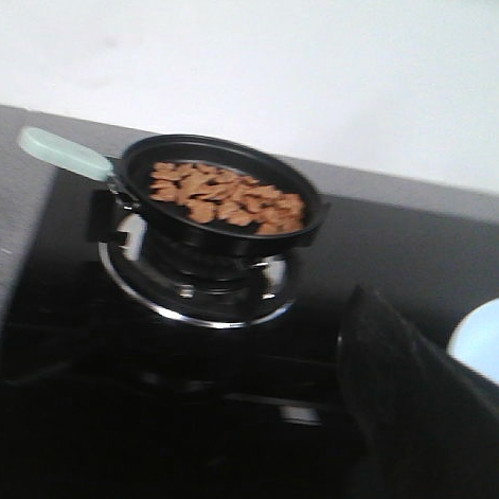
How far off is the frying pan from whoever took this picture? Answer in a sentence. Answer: The camera is 387 mm from the frying pan.
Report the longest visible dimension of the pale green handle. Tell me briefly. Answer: Looks like 65 mm.
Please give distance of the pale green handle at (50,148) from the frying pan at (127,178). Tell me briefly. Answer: Approximately 67 mm.
